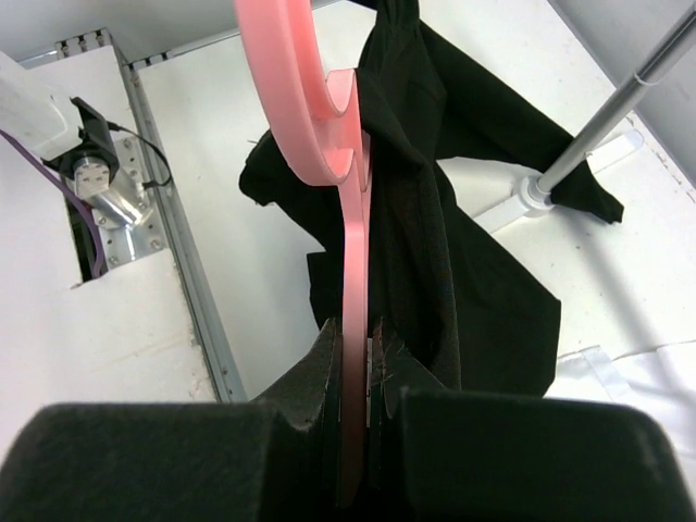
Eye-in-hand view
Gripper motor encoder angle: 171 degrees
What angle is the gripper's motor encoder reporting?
171 degrees
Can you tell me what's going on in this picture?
A gripper is holding a pink curved piece that looks like a clothes hanger above a black garment spread on a white surface, with a pole on the right and part of some machinery on the left.
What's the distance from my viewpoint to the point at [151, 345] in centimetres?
About 55.3 cm.
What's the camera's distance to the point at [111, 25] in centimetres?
The camera is 73.9 cm from the point at [111, 25].
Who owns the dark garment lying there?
I can't tell from the photo who owns it.
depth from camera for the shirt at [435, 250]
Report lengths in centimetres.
Around 16.5 cm.
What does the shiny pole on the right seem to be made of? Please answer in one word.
Metal
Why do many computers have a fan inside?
The fan moves air through the computer to keep its parts from overheating.
